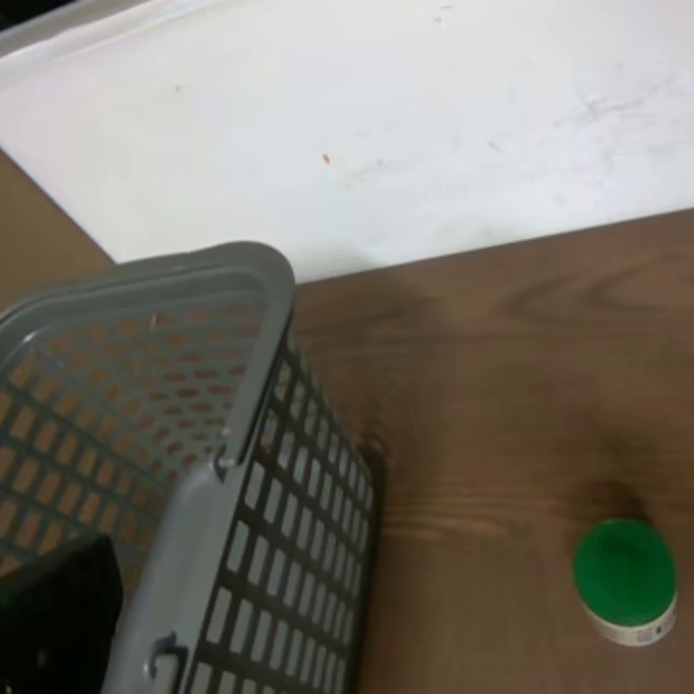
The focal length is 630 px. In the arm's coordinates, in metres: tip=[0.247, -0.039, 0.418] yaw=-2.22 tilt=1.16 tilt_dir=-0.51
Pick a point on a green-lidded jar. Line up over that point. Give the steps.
Green-lidded jar: at (623, 558)
Where the gripper would land: below the image
Error right in the image ≈ 0.039 m
Error up in the image ≈ 0.120 m
Image right, in the arm's axes = (cos(yaw), sin(yaw)) = (cos(-2.22), sin(-2.22)) = (-0.605, -0.797)
Image up, in the arm's axes = (-sin(yaw), cos(yaw)) = (0.797, -0.605)
Move = error right × image right + error up × image up = 0.039 × (-0.605, -0.797) + 0.120 × (0.797, -0.605) = (0.072, -0.104) m
New position = tip + move = (0.247, -0.039) + (0.072, -0.104) = (0.319, -0.143) m
Distance to move = √(0.072² + (-0.104)²) = 0.126 m
Lined up to begin with (within 0.02 m)? 0.126 ≥ 0.02, so no
